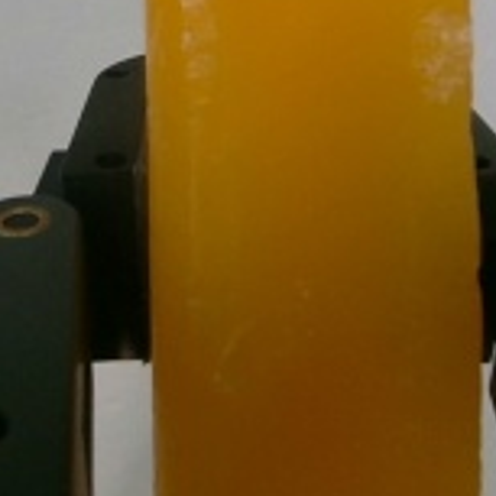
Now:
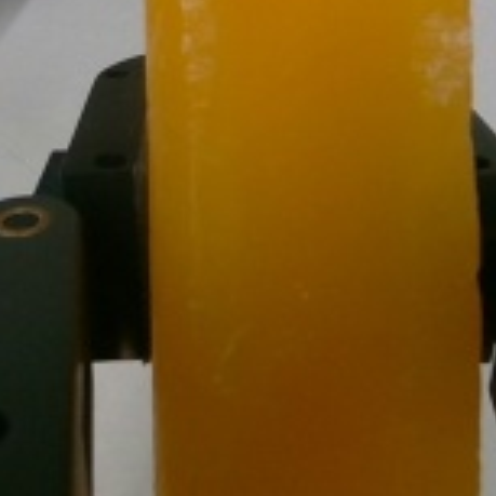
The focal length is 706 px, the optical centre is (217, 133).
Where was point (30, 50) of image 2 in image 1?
out of view
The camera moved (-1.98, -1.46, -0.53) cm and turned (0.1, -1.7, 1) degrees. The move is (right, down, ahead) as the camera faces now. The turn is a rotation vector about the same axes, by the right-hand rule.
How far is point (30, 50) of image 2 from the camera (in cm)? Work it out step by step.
Match in image 1: out of view, so can't triangulate
Estimated depth: about 20.9 cm
